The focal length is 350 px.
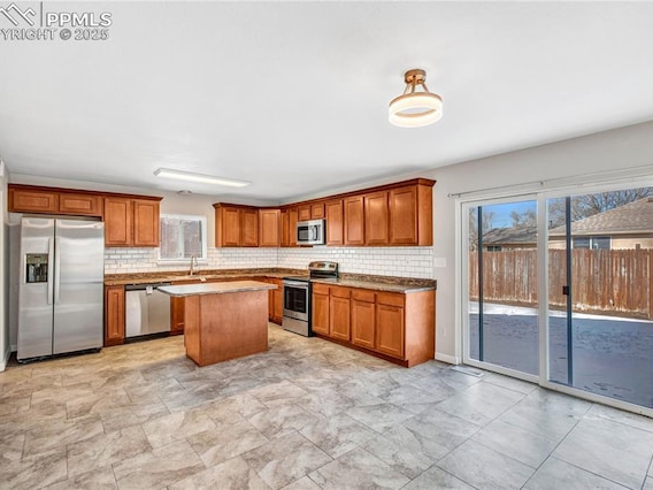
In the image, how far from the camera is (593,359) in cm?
348

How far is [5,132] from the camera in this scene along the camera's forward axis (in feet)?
10.7

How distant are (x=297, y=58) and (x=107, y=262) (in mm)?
5160

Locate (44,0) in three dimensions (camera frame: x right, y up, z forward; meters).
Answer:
(-1.24, 1.07, 1.56)

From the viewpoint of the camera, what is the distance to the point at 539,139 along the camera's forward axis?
332 cm

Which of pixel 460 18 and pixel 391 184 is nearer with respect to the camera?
pixel 460 18

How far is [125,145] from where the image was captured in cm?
363

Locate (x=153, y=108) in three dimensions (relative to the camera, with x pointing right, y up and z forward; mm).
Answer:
(-1323, 1044, 2700)

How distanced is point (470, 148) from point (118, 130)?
11.3ft

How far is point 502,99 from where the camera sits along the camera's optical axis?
2.47 meters

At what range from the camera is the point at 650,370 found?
3.08 m

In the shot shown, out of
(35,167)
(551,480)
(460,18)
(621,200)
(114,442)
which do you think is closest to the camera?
(460,18)

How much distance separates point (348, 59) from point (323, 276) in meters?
4.65

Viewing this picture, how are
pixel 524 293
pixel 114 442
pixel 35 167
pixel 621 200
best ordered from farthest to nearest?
pixel 35 167
pixel 524 293
pixel 621 200
pixel 114 442

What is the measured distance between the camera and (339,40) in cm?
180

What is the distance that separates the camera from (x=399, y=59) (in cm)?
196

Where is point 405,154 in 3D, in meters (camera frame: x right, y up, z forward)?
(0.91, 1.03, 3.95)

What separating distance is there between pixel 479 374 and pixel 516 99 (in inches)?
115

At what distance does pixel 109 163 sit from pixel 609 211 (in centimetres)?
552

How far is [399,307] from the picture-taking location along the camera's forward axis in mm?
4254

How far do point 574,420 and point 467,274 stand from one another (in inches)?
71.7

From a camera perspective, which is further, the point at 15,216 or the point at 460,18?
the point at 15,216

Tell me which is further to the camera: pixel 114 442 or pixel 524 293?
pixel 524 293
